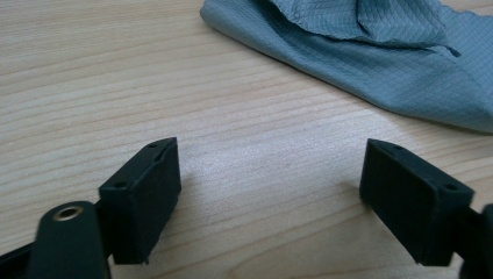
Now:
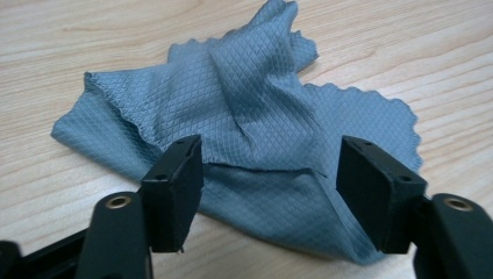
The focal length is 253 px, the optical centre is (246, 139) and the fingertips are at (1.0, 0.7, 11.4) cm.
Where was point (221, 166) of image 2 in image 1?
[353, 44]
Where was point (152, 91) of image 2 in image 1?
out of view
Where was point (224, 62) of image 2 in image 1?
out of view
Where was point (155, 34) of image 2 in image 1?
out of view
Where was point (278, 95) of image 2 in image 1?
out of view
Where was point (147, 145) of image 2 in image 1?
[287, 23]
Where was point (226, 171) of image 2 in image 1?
[358, 49]
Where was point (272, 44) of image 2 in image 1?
out of view
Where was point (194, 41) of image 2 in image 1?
out of view
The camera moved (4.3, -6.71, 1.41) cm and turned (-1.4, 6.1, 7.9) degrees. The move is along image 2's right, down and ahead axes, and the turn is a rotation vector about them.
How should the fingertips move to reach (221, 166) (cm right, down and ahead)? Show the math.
In image 1: (353, 44)
Lens distortion: small
Corrected for the turn = (353, 44) rotated by (1.4, -6.1, -7.9) degrees = (310, 29)
Disparity in y = 29 - 166 = -137 px
Pixels from centre = 29 - 139 = -110 px
Depth = (focal length * move down - pixels from centre * move ahead) / disparity = (253 * (-6.71) - (-110) * 1.41) / (-137) = (-1697.63 - (-155.1)) / (-137) = -1542.53 / (-137) = 11.3 cm
Right of the camera = (x - centre x) * depth / focal length = (221 - 246) * 11.3 / 253 = -1.1 cm
Down from the camera = (y - centre y) * depth / focal length = (166 - 139) * 11.3 / 253 = 1.2 cm
From the fingertips = (right, down, depth) - fingertips = (-1.1, 1.2, 11.3) - (1.0, 0.7, 11.4) = (-2.1, 0.5, -0.1) cm
Between the fingers? maybe
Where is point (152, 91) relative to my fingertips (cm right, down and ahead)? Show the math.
In image 1: out of view, so can't triangulate
Depth ≈ 12.4 cm
Right of the camera = (x - centre x) * depth / focal length = (152 - 246) * 12.4 / 253 = -4.6 cm
Down from the camera = (y - centre y) * depth / focal length = (91 - 139) * 12.4 / 253 = -2.4 cm
From the fingertips = (right, down, depth) - fingertips = (-4.6, -2.4, 12.4) - (1.0, 0.7, 11.4) = (-5.6, -3.1, 1.0) cm
Between the fingers? no
